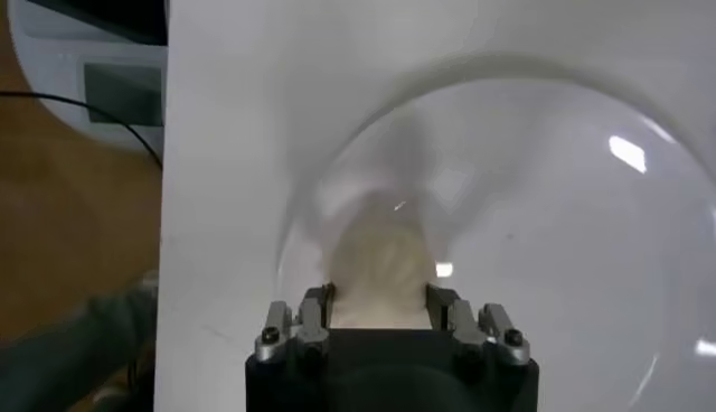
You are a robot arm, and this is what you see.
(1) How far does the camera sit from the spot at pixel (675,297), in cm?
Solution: It's roughly 26.0 centimeters from the lens.
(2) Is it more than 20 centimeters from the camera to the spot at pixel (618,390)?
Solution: Yes.
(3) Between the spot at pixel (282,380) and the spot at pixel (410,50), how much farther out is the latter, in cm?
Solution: About 12.9 centimeters.
